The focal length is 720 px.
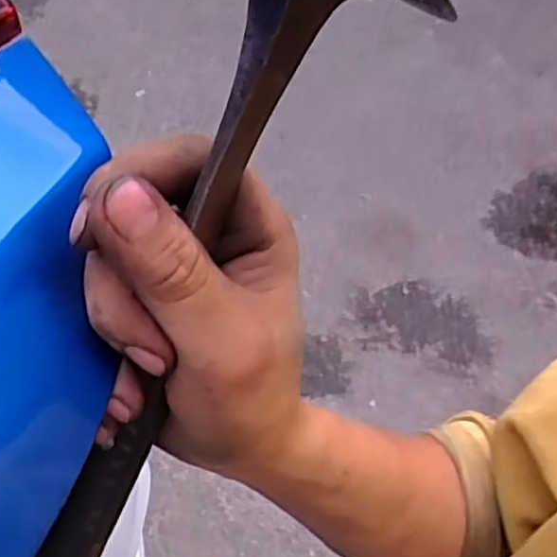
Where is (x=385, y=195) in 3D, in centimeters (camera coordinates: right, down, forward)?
(31.8, -25.7, 228.3)

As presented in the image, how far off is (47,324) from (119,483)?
0.086 meters

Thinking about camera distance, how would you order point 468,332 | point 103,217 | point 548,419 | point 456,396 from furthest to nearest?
point 468,332 → point 456,396 → point 548,419 → point 103,217

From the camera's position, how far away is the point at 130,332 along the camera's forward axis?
0.700 ft

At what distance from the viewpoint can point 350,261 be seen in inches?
81.18

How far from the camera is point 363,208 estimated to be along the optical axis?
2.230 m

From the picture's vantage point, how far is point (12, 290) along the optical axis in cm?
20.4

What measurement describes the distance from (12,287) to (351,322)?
1733mm

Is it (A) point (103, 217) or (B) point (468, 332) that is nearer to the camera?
(A) point (103, 217)

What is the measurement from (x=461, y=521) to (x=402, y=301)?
1.627 meters

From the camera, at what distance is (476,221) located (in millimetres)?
2203

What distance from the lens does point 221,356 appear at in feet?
0.707

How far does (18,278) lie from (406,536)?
0.227 meters

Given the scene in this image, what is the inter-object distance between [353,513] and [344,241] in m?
1.828

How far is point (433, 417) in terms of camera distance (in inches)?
65.58

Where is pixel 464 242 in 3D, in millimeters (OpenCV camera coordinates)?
(514, -103, 2133)

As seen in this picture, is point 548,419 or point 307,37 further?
point 548,419

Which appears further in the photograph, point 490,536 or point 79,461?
point 490,536

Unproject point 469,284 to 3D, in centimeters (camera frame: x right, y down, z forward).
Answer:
(49.5, 1.4, 200.8)

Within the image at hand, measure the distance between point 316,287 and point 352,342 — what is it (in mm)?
204

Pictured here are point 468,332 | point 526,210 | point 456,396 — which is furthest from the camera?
point 526,210

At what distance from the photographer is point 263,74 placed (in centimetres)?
19.7

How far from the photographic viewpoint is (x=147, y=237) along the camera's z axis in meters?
0.201
